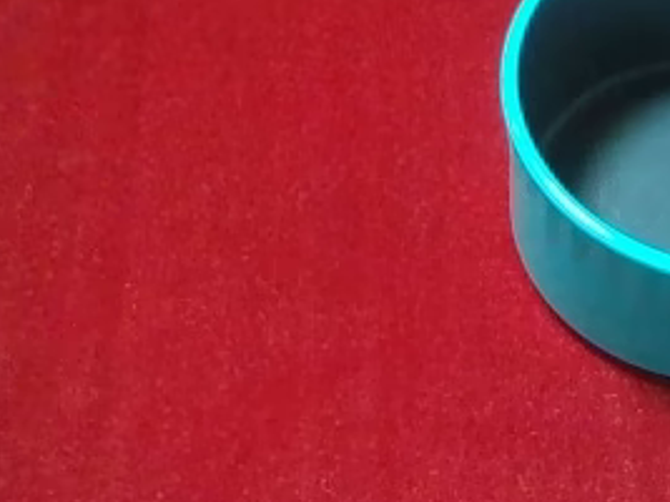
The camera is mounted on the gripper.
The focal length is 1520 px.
Q1. How far is the red bench at pixel (161, 247) from where the picture was taken, in mm? Reply in plain English.
A1. Seen from the camera, the red bench at pixel (161, 247) lies at a depth of 415 millimetres.

Q2. Does the teal saucepan at pixel (641, 302) lie beyond 190 millimetres of the camera?
A2. Yes.

Q3. How far does the camera sit from the surface at (510, 317), in mm? Reply in plain English.
A3. The distance between the lens and the surface at (510, 317) is 396 millimetres.

Q4. From this vantage point, how far off is the surface at (124, 207), in mm? Reply in plain English.
A4. The camera sees the surface at (124, 207) at a depth of 423 millimetres.

